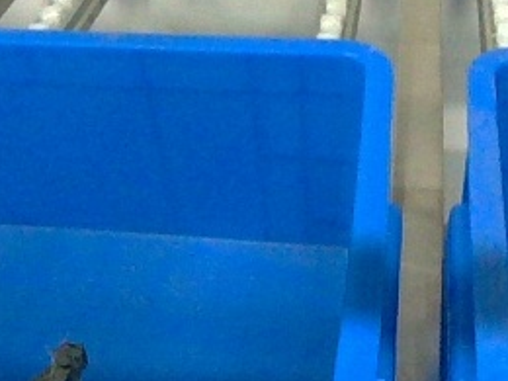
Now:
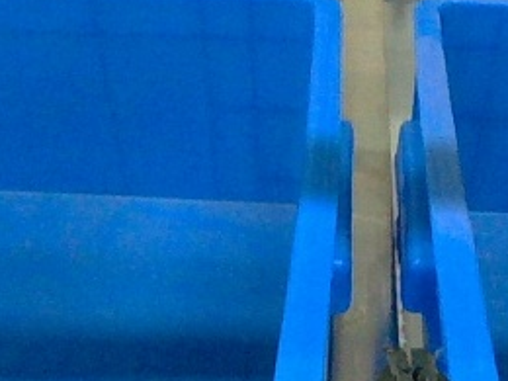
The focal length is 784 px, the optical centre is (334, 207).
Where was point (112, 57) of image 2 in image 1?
[162, 111]
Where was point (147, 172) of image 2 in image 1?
[198, 215]
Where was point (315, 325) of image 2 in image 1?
out of view
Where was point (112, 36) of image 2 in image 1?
[162, 91]
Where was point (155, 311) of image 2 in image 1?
[205, 363]
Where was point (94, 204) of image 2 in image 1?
[147, 243]
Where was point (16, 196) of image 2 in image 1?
[72, 233]
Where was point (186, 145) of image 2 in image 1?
[237, 191]
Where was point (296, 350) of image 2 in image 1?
out of view
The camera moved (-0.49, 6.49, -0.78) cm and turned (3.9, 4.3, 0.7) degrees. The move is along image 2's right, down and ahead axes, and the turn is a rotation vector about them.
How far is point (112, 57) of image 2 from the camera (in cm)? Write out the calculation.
Same point in image 1: (162, 111)
Lens distortion: small
With the camera's turn undone = (162, 111) rotated by (-3.9, -4.3, -0.7) degrees = (100, 166)
Parallax in y = 166 - 57 = 109 px
Pixels from centre = 166 - 207 = -41 px
Depth = (focal length · move down - pixels from centre · move ahead) / parallax = (784 · 6.49 - (-41) · (-0.78)) / 109 = (5088.16 - 31.98) / 109 = 5056.18 / 109 = 46.4 cm
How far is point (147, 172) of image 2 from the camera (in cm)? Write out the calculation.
Same point in image 1: (198, 215)
Lens distortion: small
With the camera's turn undone = (198, 215) rotated by (-3.9, -4.3, -0.7) degrees = (136, 271)
Parallax in y = 271 - 172 = 99 px
Pixels from centre = 271 - 207 = 64 px
Depth = (focal length · move down - pixels from centre · move ahead) / parallax = (784 · 6.49 - 64 · (-0.78)) / 99 = (5088.16 - (-49.92)) / 99 = 5138.08 / 99 = 51.9 cm
